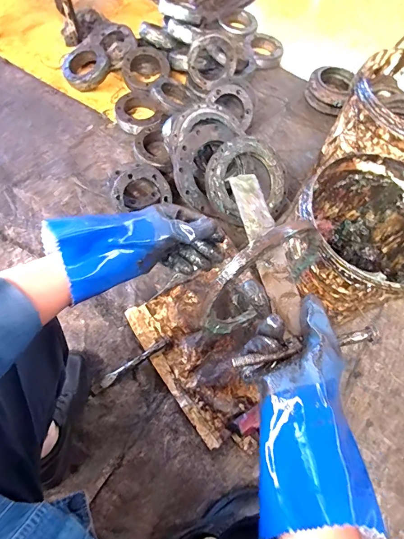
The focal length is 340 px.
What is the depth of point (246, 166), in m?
0.966
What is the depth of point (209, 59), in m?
1.131
